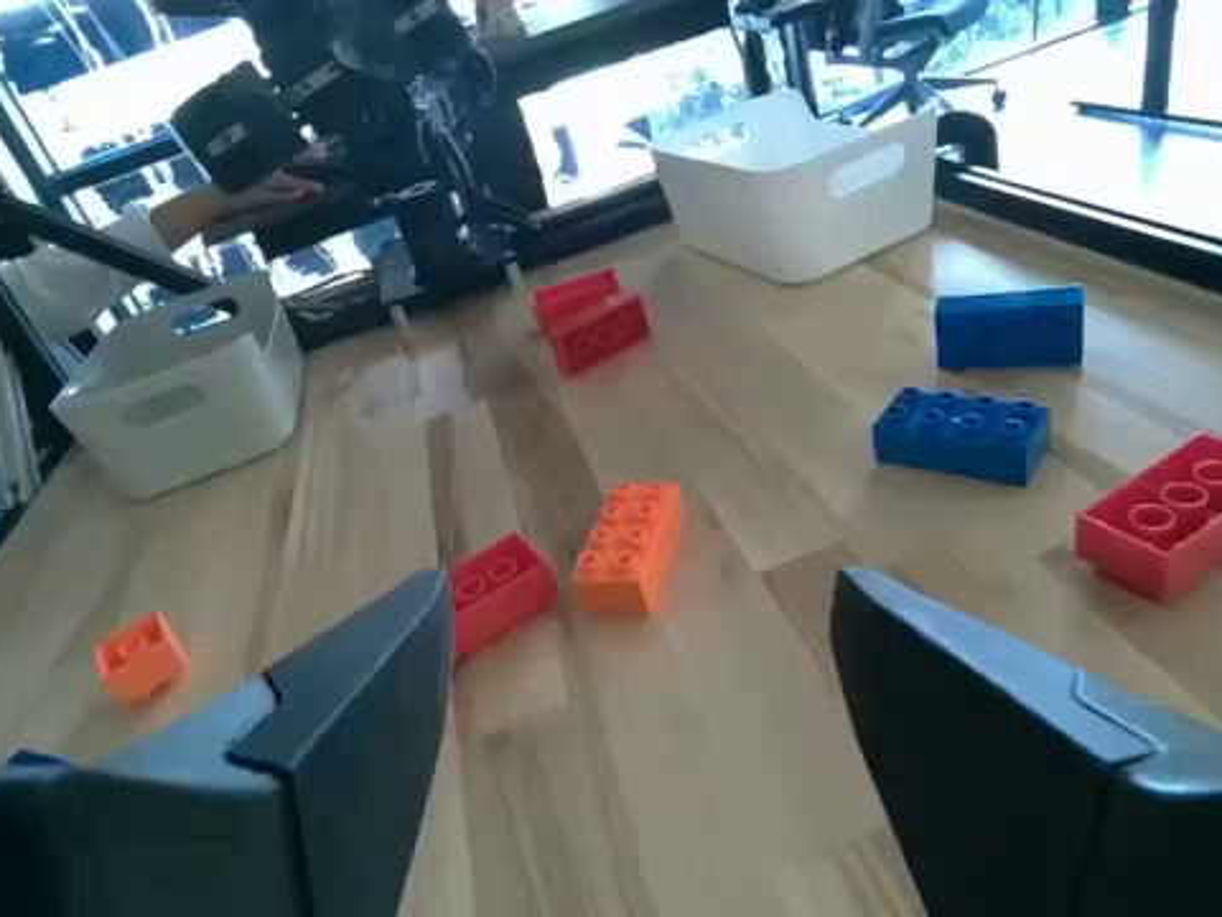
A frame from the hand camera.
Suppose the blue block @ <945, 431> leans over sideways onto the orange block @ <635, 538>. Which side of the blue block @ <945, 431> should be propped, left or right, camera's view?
left
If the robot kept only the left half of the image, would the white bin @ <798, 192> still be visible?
no
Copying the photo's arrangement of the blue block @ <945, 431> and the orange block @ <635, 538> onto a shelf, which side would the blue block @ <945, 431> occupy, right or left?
right
